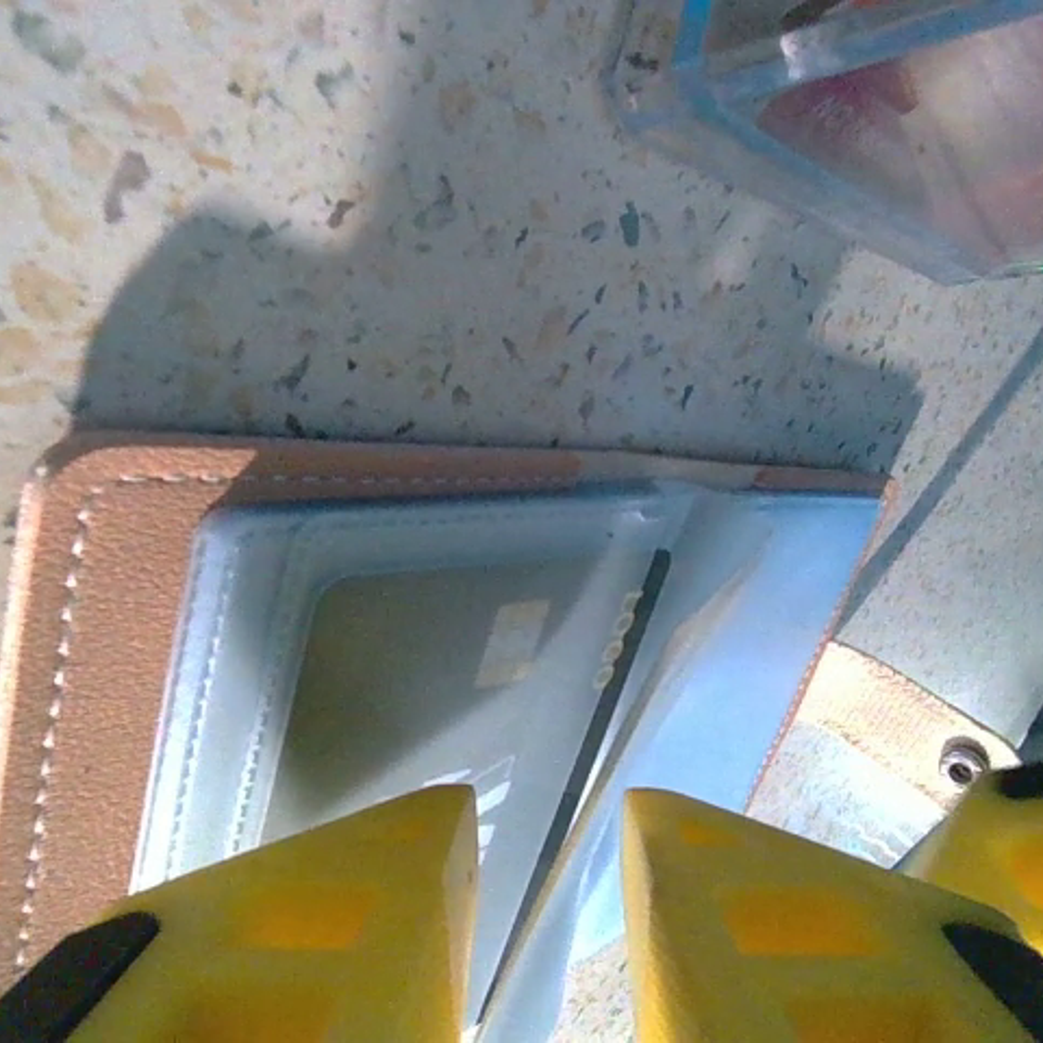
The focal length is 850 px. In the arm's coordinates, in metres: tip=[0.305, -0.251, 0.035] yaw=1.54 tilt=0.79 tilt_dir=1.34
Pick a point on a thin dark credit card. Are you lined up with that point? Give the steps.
Thin dark credit card: at (611, 687)
Spot straight below the gripper: (462, 755)
Offset right in the picture: about 0.026 m
Offset up in the picture: about -0.007 m (measured parallel to the ground, though from here the point appears above the landing spot)
Picture right, in the arm's axes = (cos(yaw), sin(yaw)) = (cos(1.54), sin(1.54)) = (0.031, 1.000)
Picture up, in the arm's axes = (-sin(yaw), cos(yaw)) = (-1.000, 0.031)
Move = offset right * picture right + offset up * picture up = 0.026 * (0.031, 1.000) + (-0.007) * (-1.000, 0.031) = (0.008, 0.026) m
Goal = tip + move = (0.305, -0.251) + (0.008, 0.026) = (0.313, -0.225) m
Distance to move = sqrt(0.008^2 + 0.026^2) = 0.027 m
Lined up (within 0.02 m)? 0.027 >= 0.02, so no
